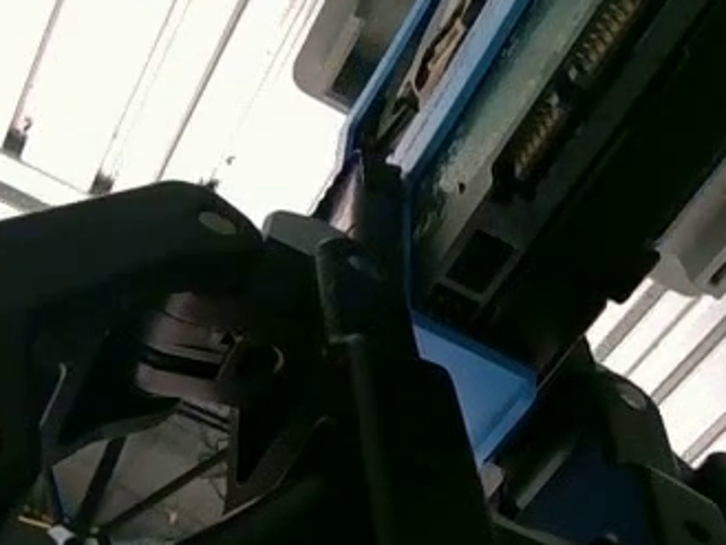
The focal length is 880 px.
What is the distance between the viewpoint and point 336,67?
317mm

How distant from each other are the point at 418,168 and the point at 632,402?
0.180 ft

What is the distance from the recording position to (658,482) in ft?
0.325

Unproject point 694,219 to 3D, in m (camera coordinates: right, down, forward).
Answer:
(0.140, -0.022, 0.367)

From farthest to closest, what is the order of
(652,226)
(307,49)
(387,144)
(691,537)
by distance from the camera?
(307,49) > (387,144) > (652,226) > (691,537)

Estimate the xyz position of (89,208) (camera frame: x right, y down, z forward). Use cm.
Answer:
(-3.1, -0.7, 10.1)

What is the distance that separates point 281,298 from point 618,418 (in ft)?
0.158

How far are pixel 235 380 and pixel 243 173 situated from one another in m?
0.282

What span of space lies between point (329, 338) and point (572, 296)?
0.040 meters

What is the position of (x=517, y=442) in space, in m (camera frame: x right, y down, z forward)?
(0.023, 0.026, 0.130)

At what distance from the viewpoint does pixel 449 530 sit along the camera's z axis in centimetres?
7.6

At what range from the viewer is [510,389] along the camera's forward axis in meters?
0.124

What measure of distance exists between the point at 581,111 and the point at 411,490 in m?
0.058

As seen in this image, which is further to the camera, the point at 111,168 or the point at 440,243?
the point at 111,168

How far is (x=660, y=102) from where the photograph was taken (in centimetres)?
10.8

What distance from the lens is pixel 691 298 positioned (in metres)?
0.402

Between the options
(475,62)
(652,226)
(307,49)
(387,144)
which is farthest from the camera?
(307,49)

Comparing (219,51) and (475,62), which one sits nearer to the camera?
(475,62)

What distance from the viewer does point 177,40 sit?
1.168 feet

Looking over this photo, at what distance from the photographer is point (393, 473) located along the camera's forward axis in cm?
8.0

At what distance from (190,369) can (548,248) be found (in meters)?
0.050

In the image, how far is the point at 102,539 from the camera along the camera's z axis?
3.955 ft

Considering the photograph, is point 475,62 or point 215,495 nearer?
point 475,62
